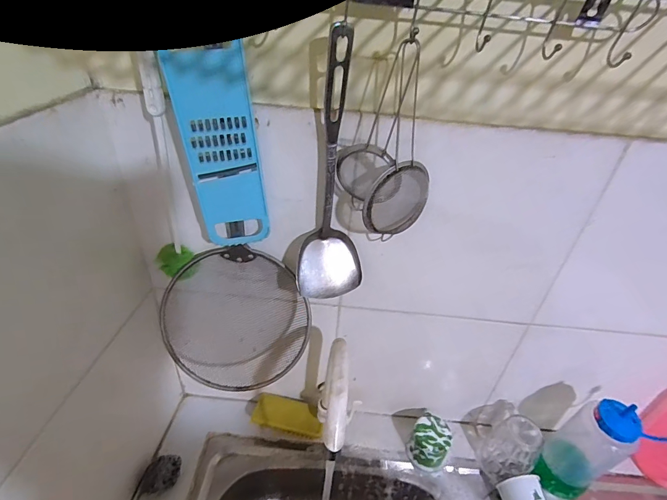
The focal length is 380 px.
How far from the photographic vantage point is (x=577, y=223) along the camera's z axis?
48.2cm

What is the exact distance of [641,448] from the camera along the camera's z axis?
70.7cm

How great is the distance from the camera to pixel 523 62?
1.291 feet

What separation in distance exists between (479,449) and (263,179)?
655 millimetres

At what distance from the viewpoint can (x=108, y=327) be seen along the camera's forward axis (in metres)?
0.52

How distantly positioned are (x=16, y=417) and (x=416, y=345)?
66.8 centimetres

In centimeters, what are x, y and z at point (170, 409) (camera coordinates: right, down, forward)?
(-31.5, 30.7, 72.7)

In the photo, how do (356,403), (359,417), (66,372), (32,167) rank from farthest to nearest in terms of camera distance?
(359,417)
(356,403)
(66,372)
(32,167)

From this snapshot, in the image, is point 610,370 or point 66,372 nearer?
point 66,372

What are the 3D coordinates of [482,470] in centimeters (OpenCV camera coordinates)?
(27.9, 41.4, 70.9)

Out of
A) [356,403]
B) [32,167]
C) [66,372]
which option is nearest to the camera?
[32,167]

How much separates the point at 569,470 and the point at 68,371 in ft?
2.60

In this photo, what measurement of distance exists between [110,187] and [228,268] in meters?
0.19

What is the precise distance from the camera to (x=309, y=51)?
401 millimetres

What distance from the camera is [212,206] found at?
47.4 centimetres

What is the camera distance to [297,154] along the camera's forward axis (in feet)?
1.51

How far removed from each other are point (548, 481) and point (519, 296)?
35.3 centimetres

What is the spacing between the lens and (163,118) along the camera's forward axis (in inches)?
16.73

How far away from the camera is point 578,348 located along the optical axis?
0.64m

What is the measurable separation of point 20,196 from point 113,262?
149 millimetres

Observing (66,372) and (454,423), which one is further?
(454,423)

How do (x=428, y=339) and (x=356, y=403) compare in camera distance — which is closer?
(x=356, y=403)

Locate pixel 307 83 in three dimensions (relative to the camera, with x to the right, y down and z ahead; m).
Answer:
(-0.029, -0.185, 0.419)
